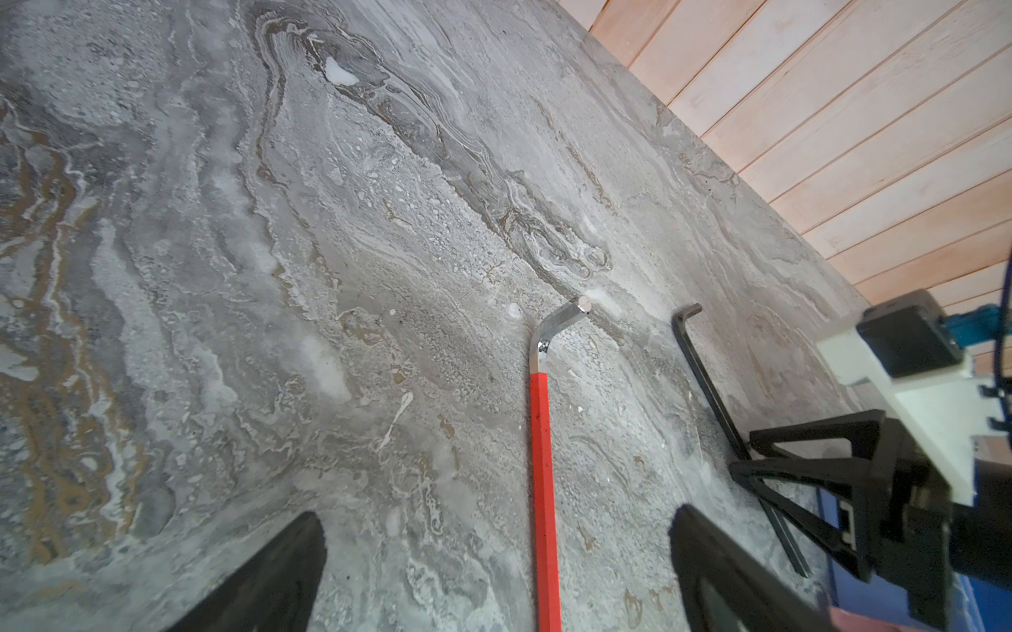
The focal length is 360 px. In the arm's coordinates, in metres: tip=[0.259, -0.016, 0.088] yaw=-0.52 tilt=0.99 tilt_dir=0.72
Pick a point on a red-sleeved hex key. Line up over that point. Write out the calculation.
Red-sleeved hex key: at (539, 437)
Spot straight below the gripper: (413, 521)
Error right in the picture ≈ 0.064 m
Error up in the picture ≈ 0.037 m
Picture right, in the arm's axes = (cos(yaw), sin(yaw)) = (cos(-0.52), sin(-0.52)) = (0.868, -0.497)
Picture up, in the arm's axes = (-sin(yaw), cos(yaw)) = (0.497, 0.868)
Move = error right × picture right + error up × picture up = 0.064 × (0.868, -0.497) + 0.037 × (0.497, 0.868) = (0.074, 0.000) m
Target = tip + move = (0.259, -0.016) + (0.074, 0.000) = (0.333, -0.016) m
Distance to move = √(0.074² + 0.000²) = 0.074 m
Already lined up (within 0.02 m)? 0.074 ≥ 0.02, so no
